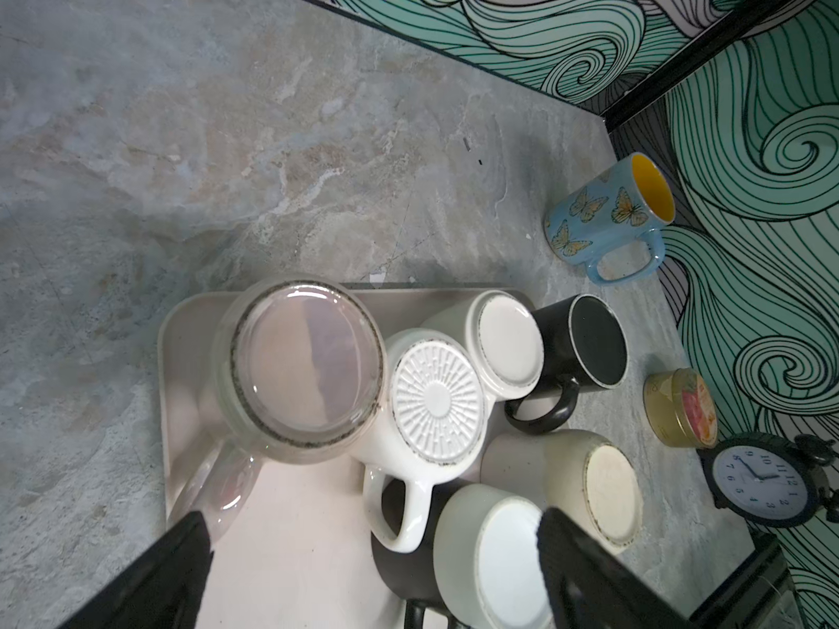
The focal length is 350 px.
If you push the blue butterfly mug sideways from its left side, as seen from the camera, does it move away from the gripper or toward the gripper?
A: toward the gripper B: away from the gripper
B
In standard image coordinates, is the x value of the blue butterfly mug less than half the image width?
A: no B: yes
A
